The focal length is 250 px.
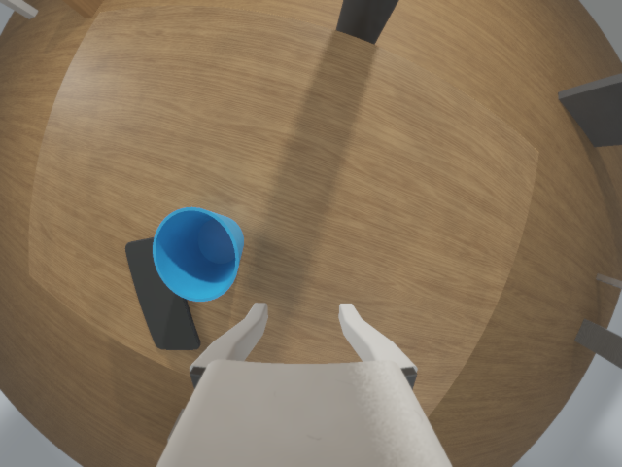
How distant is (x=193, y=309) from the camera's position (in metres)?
0.291

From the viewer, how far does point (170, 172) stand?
26.6 cm

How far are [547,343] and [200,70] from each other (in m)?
2.630

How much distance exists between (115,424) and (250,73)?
2522 millimetres

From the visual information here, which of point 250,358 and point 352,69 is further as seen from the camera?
point 250,358

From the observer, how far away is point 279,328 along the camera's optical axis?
30.0 cm

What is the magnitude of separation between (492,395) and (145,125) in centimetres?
238.5

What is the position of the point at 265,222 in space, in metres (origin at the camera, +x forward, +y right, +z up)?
(0.281, -0.052, 0.013)

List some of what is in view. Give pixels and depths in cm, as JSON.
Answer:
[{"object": "cup", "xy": [197, 253], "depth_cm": 27.0}, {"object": "phone", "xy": [160, 302], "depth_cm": 27.9}]

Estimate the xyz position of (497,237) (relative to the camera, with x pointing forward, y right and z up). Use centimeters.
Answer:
(30.2, 27.9, -0.7)

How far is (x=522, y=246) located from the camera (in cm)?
111.6

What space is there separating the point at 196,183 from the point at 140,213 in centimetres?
9.2

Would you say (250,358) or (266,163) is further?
(250,358)

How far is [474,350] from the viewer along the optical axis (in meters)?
1.191

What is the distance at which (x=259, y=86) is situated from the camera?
0.258 meters

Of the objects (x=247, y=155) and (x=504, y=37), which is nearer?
(x=247, y=155)

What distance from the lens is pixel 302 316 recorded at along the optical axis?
0.983 feet

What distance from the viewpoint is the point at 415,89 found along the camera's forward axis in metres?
0.268
